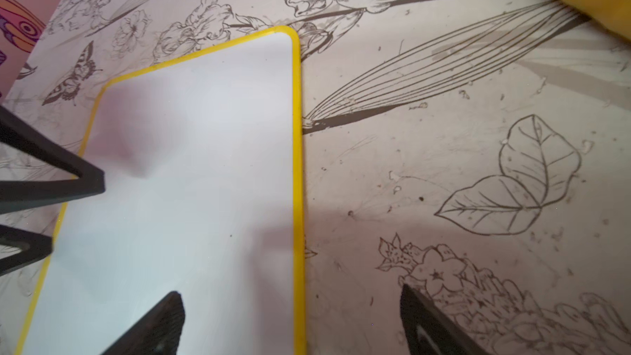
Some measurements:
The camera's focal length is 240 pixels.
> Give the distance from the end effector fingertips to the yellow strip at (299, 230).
4.5 cm.
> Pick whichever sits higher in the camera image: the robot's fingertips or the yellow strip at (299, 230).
The yellow strip at (299, 230).
